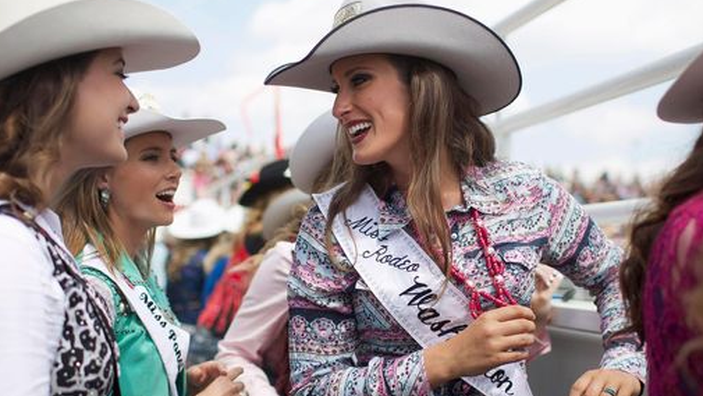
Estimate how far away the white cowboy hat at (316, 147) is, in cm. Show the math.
Opposite edges: (333, 115), (294, 186)
Physical span ≈ 28.8 cm
Span in pixels = √((333 − 294)² + (186 − 115)²) = 81 px
Focal length ≈ 800 px
Distance from the camera = focal length × physical span / span in pixels = 800 × 28.8 / 81 = 284.4 cm
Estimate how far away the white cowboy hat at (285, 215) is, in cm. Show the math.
Opposite edges: (263, 237), (309, 195)
Physical span ≈ 27.2 cm
Span in pixels = √((309 − 263)² + (237 − 195)²) = 62 px
Distance from the camera = focal length × physical span / span in pixels = 800 × 27.2 / 62 = 351.0 cm
